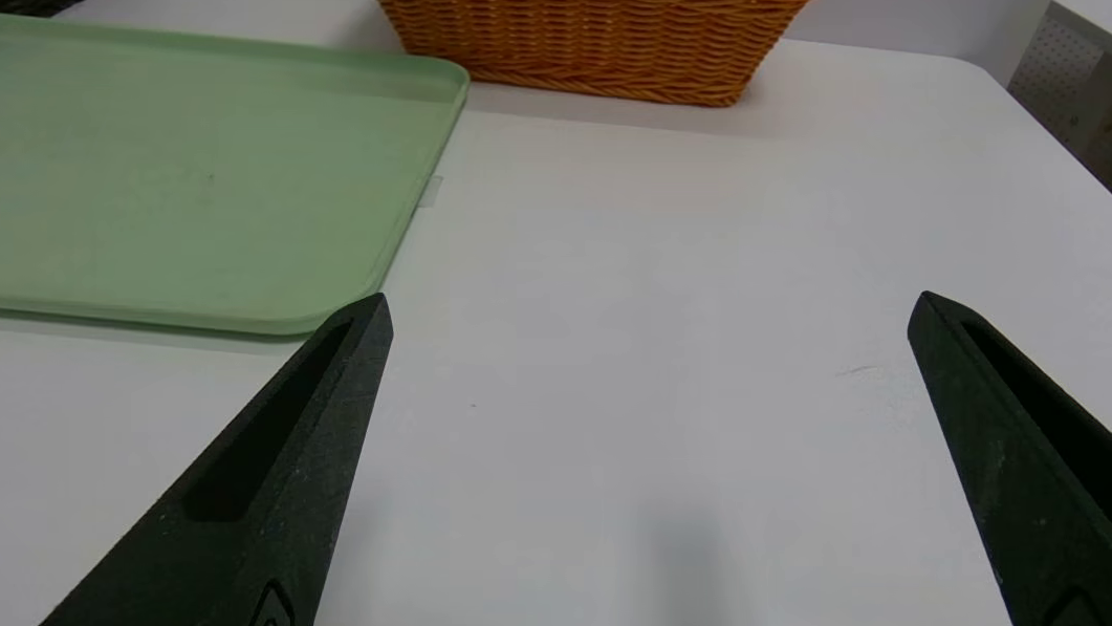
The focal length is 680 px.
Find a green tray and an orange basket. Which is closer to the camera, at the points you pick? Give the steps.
Green tray: at (171, 178), depth ≈ 33.4 cm
Orange basket: at (651, 31), depth ≈ 40.9 cm
Comparison: 33.4 < 40.9
Closer: green tray
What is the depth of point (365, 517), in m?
0.21
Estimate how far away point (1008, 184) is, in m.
0.41
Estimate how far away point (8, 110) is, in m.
0.37
